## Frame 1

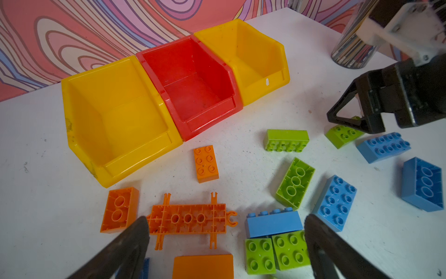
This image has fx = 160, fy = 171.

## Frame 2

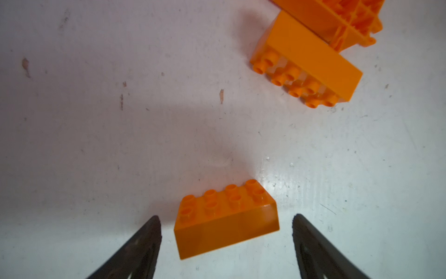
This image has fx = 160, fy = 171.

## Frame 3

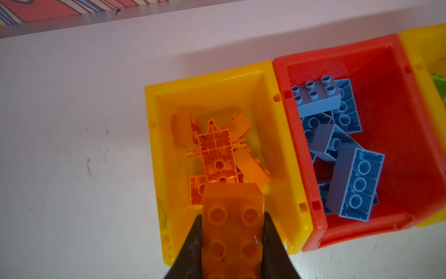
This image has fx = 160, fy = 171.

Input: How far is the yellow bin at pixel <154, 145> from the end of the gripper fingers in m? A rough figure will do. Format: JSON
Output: {"estimate_m": 0.09}
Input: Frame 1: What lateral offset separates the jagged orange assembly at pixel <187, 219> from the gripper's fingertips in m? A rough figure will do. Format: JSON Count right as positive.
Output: {"right_m": -0.05}
